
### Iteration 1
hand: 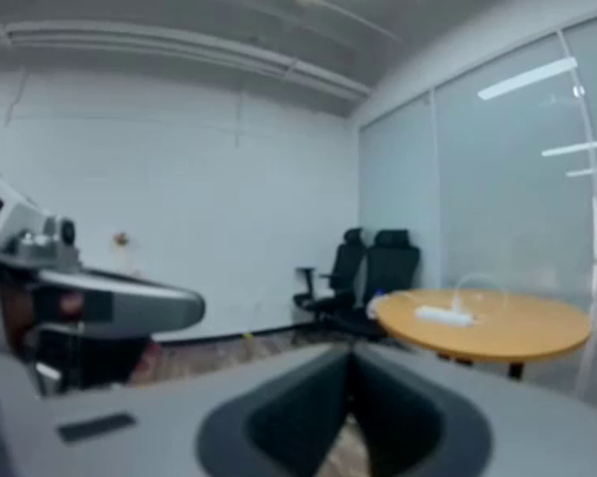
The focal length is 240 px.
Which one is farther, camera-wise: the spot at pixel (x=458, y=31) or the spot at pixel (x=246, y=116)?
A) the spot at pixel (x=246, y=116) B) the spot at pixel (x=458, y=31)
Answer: A)
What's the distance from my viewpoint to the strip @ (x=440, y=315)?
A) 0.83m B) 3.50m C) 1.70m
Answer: A)
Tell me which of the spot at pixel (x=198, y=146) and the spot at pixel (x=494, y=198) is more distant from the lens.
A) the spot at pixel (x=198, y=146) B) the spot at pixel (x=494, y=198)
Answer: A)

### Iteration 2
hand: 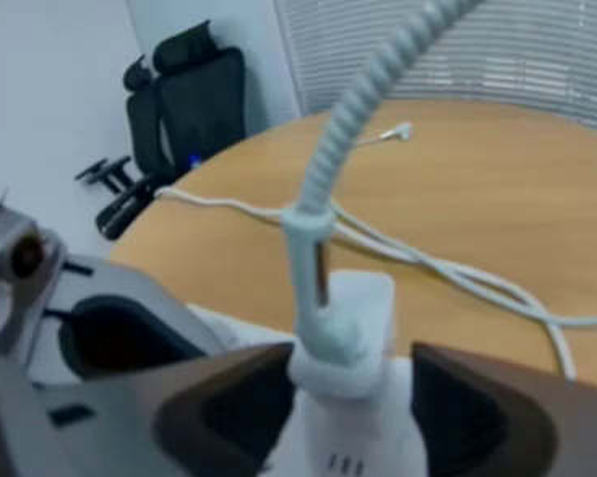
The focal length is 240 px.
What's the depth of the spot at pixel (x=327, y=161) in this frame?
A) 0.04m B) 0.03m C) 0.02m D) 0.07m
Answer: D)
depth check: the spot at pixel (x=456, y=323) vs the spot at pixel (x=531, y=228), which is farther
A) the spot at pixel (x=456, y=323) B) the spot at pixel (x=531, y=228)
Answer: B)
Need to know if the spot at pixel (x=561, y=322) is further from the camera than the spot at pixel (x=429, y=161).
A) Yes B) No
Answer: B)
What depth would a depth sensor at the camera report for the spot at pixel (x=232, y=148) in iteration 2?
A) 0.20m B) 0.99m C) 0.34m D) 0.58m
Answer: D)

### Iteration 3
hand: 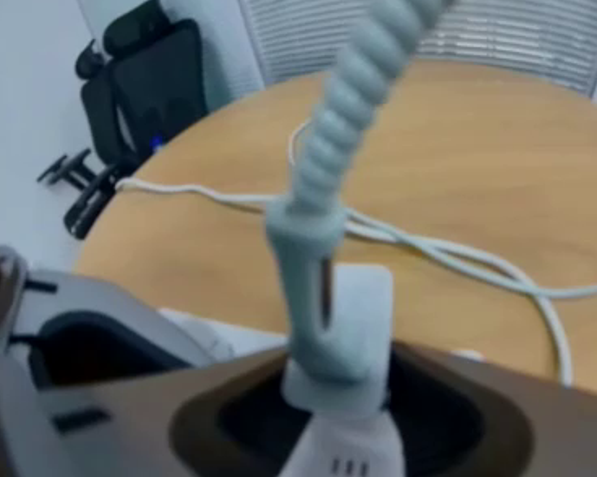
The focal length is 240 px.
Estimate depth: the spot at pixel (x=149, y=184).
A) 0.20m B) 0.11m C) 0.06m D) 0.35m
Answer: D)

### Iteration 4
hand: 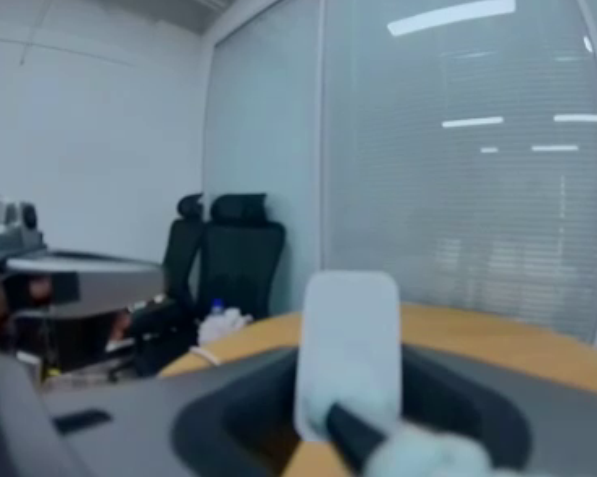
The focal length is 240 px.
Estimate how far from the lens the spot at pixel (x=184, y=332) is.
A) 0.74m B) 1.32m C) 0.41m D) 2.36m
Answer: B)
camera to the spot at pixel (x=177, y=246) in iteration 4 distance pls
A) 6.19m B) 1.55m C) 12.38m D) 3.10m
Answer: B)
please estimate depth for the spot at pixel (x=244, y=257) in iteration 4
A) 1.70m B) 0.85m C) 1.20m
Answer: C)
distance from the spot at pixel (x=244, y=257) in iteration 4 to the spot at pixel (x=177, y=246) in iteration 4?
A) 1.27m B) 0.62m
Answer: B)
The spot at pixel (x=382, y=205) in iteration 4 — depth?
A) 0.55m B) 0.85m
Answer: B)
